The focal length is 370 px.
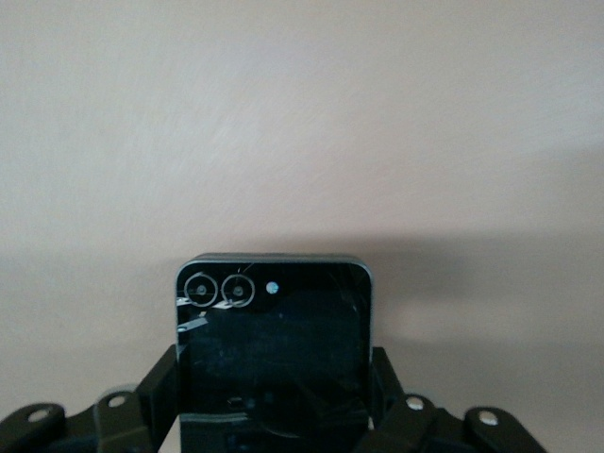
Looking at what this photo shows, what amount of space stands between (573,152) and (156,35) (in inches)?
7.74

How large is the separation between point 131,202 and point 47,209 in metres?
0.042

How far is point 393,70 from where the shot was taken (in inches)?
6.41

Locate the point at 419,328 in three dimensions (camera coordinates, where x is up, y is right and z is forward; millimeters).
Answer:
(-48, 55, 173)

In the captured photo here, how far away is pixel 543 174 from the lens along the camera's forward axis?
165 mm

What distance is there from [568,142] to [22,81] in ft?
0.828

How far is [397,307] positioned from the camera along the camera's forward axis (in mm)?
173

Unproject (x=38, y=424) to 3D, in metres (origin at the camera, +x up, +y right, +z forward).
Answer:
(-0.053, -0.072, 0.098)

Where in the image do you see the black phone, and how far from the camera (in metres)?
[273, 359], 0.141 metres

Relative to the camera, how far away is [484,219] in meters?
0.168

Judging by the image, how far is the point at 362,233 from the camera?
17.0cm

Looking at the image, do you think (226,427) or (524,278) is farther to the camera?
(524,278)

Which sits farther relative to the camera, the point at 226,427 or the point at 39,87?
the point at 39,87

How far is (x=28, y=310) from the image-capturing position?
17.8 cm

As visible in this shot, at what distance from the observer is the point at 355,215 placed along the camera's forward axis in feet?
0.555

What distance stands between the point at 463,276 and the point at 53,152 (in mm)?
202

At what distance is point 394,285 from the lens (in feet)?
0.563
